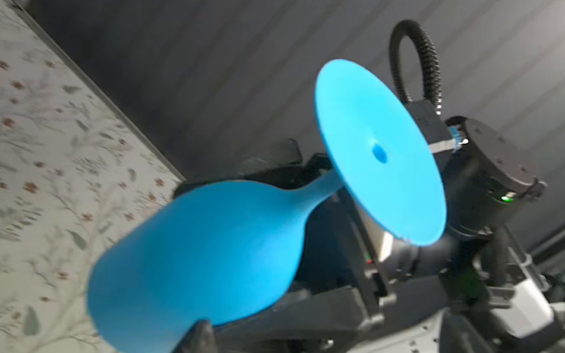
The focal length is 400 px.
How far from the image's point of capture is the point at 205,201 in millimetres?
180

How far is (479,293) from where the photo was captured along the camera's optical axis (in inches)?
12.51

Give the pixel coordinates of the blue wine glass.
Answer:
[201,260]

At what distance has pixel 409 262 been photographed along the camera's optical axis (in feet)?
0.973

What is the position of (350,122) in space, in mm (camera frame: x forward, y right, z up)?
(136, 24, 18)

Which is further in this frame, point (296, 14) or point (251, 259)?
point (296, 14)

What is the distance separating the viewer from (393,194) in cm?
13.5

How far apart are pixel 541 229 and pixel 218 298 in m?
0.704

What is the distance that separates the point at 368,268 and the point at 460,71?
49.7 centimetres

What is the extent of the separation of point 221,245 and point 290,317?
52mm

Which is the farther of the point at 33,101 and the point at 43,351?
the point at 33,101

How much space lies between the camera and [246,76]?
28.60 inches

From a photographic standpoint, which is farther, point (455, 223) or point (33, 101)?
point (33, 101)

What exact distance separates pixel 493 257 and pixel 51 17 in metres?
0.862

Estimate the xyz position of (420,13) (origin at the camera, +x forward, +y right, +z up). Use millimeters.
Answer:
(594, 223, 243)

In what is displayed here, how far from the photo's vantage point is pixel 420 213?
141 mm

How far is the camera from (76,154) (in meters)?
0.663

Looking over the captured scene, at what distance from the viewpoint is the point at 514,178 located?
0.836 ft
